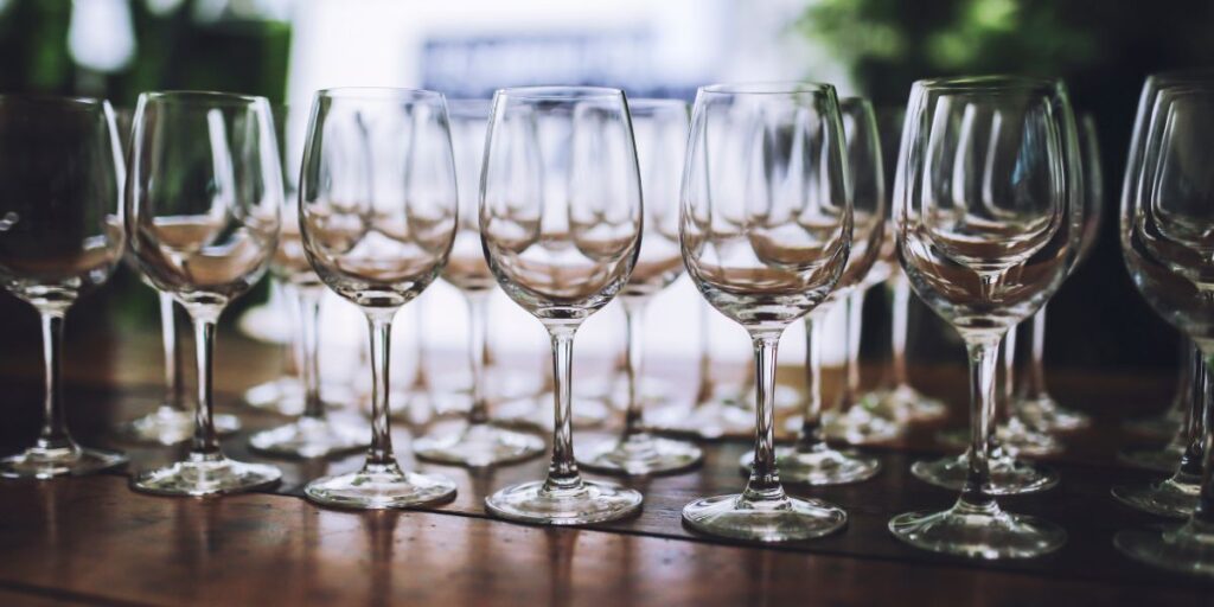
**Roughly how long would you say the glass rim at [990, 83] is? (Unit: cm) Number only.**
6.4

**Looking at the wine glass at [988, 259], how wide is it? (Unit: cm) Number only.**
7.3

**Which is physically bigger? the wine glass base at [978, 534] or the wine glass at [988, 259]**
wine glass

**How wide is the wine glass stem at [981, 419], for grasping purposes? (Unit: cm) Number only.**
0.9

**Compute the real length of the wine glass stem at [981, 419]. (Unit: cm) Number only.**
7.3

